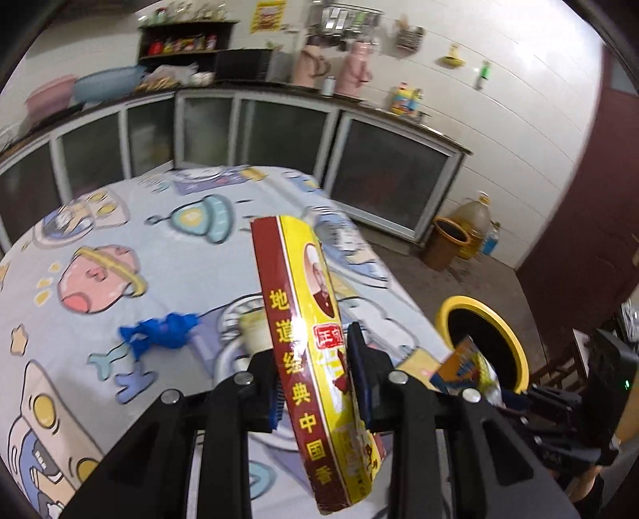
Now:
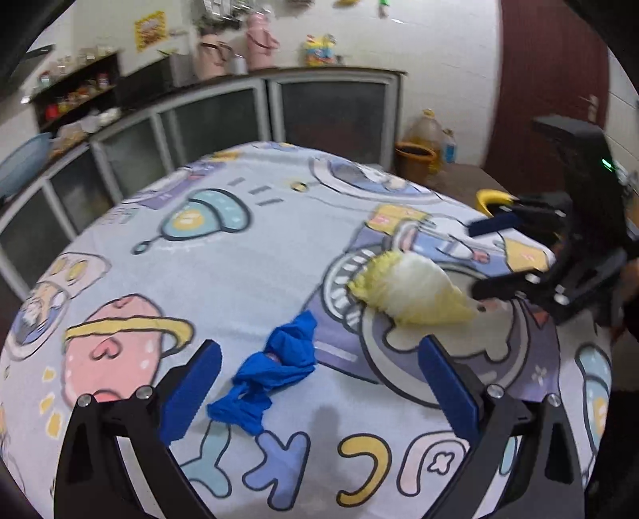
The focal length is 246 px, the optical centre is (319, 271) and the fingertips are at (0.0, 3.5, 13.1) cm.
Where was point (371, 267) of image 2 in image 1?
[261, 312]
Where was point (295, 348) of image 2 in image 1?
[171, 327]
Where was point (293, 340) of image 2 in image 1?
[173, 322]
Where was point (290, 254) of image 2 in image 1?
[227, 275]
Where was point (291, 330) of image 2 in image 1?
[179, 317]
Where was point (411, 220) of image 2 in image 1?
[338, 294]
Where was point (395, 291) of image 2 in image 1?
[256, 334]
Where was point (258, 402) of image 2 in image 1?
[145, 344]
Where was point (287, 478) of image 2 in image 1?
[133, 389]
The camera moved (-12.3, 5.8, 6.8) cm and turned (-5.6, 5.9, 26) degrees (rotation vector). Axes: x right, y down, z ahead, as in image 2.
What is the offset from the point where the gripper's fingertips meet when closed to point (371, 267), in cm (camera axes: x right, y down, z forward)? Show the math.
In image 1: (261, 312)
Lens distortion: small
With the camera's turn undone = (261, 312) rotated by (5.6, -5.9, -26) degrees = (255, 316)
Disparity in x = 255 - 371 = -116 px
Pixels from centre = 255 - 319 = -64 px
Depth = (focal length · move right - pixels from centre · move ahead) / disparity = (246 · (-12.3) - (-64) · 6.8) / (-116) = (-3025.8 - (-435.2)) / (-116) = -2590.6 / (-116) = 22.3 cm
Right of the camera = (x - centre x) · depth / focal length = (371 - 319) · 22.3 / 246 = 4.7 cm
Down from the camera = (y - centre y) · depth / focal length = (267 - 271) · 22.3 / 246 = -0.4 cm
Offset = (right, down, depth) - fingertips = (4.7, -0.4, 22.3) - (0.0, 3.5, 13.1) = (4.7, -3.9, 9.2) cm
Is that point where the fingertips would close? no
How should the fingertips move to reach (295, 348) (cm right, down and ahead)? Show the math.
In image 1: (171, 327)
Lens distortion: too large to triangulate
Depth by eye ≈ 14.5 cm
Right of the camera ≈ -1.5 cm
Down from the camera ≈ 4.7 cm
Offset = (right, down, depth) - fingertips = (-1.5, 4.7, 14.5) - (0.0, 3.5, 13.1) = (-1.5, 1.2, 1.4) cm
Is that point where the fingertips would close? maybe
